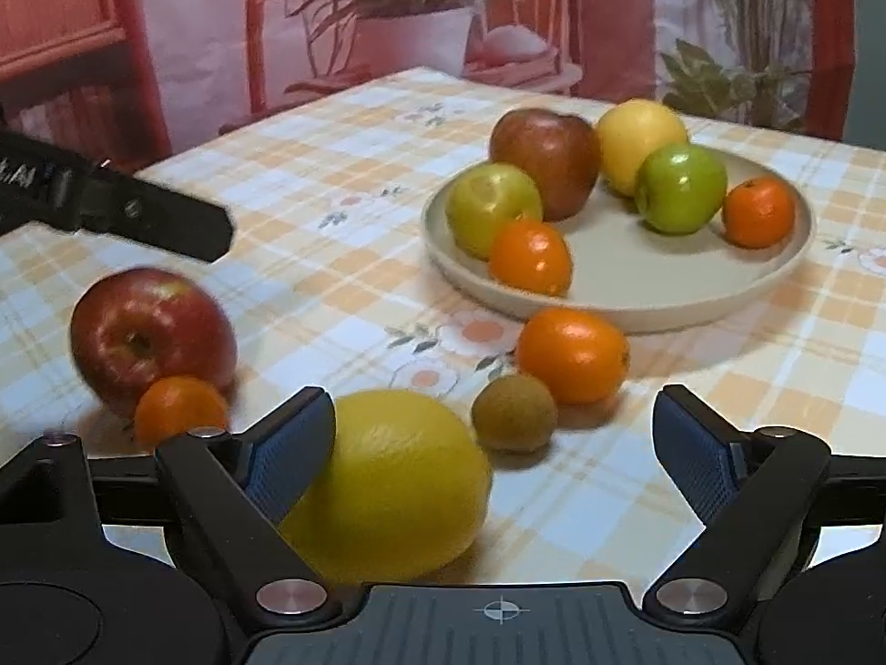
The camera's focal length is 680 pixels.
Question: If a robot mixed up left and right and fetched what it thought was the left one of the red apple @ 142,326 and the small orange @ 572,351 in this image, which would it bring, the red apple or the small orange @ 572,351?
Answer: The small orange

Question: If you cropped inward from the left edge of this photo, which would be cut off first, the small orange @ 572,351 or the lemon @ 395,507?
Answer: The lemon

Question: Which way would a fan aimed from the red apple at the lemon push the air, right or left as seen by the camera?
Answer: Right

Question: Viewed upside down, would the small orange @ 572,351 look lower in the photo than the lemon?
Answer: Yes

